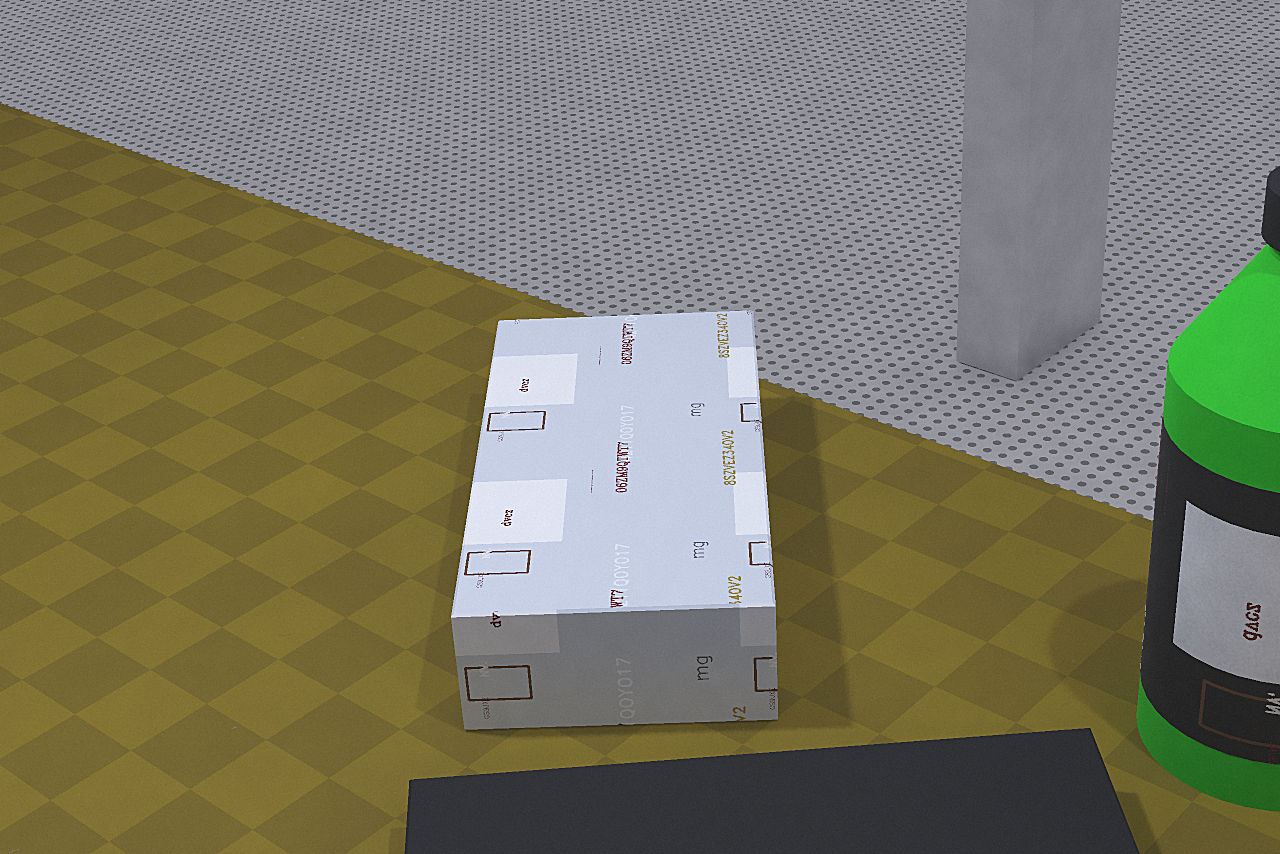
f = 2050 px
1. does the box at (x=618, y=528) sit closer to the lens than the spot at (x=458, y=99) does
yes
2. need distance the box at (x=618, y=528) to the spot at (x=360, y=203)
A rough figure will do.
2.4 metres
3. How far from the camera would you say the spot at (x=974, y=212) is? A rough figure will do.
2.3 metres
